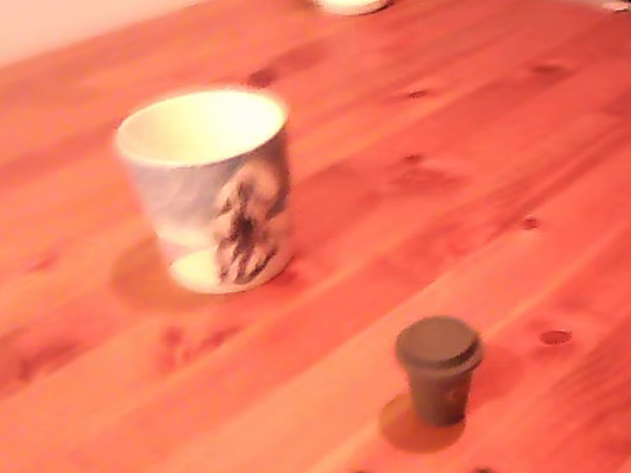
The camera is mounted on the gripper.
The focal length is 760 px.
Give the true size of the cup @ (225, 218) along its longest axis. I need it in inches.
About 4.4 in.
